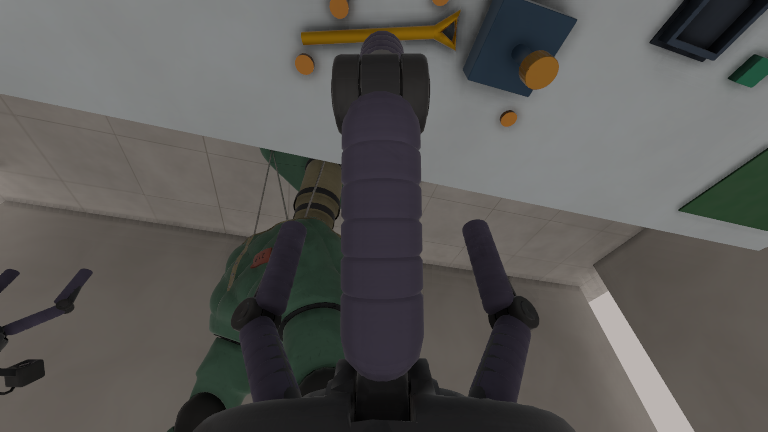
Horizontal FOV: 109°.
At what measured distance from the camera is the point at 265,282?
123 mm

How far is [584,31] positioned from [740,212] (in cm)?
64.3

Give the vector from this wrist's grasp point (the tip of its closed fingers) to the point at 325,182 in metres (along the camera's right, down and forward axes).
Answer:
(-0.221, -0.113, 0.920)

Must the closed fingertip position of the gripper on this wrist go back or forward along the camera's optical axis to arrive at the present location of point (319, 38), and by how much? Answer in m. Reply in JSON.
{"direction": "forward", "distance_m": 0.247}

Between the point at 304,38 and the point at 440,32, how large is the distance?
0.18m

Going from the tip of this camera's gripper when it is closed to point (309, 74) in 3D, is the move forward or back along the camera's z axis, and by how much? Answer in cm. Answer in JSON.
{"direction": "forward", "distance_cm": 29.5}

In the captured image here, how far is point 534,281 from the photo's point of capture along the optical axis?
89.37 inches

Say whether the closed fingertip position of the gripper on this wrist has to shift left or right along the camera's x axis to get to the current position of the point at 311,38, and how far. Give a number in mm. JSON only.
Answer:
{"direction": "left", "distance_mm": 98}

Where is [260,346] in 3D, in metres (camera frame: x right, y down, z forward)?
(-0.045, 0.047, 0.101)

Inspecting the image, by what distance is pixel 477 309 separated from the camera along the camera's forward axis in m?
1.95

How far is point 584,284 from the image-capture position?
2.34 meters

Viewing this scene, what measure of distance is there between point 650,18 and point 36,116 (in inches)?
83.60

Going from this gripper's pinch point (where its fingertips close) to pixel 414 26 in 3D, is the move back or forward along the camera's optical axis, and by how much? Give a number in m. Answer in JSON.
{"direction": "forward", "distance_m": 0.243}

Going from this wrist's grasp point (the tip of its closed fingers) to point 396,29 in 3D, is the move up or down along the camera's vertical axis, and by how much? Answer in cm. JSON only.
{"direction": "up", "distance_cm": 23.7}

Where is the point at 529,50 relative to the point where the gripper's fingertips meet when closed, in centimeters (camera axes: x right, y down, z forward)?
(17.9, -19.0, 21.1)

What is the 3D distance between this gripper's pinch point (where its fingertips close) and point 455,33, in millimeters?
355

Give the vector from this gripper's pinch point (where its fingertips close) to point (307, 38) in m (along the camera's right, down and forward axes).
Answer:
(-0.104, -0.228, 0.247)

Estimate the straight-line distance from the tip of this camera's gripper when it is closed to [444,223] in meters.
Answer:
1.70

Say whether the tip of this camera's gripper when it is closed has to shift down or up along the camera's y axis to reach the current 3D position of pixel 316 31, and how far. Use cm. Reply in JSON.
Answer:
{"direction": "up", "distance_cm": 23.7}

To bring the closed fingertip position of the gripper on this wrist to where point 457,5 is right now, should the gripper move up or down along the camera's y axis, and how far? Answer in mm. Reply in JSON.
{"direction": "up", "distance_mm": 262}
